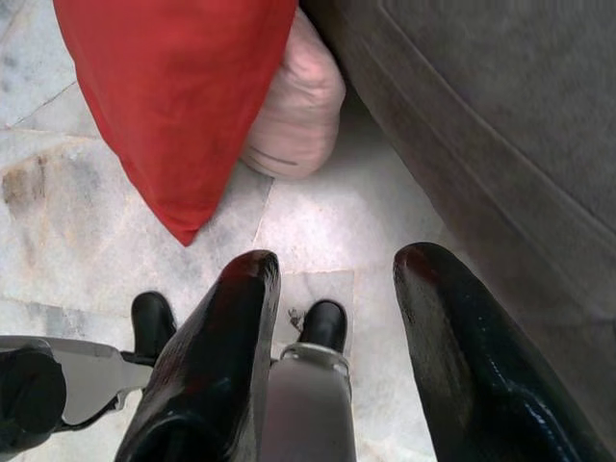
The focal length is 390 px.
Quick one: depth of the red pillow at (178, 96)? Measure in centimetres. 36.3
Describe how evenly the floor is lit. The floor is lit unevenly, with a darker shadow beside the grey upholstered furniture.
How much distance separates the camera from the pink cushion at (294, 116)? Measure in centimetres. 42.3
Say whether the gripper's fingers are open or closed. The gripper's fingers are spread open.
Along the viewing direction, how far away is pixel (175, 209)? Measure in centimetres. 59.6
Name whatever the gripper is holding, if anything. Nothing
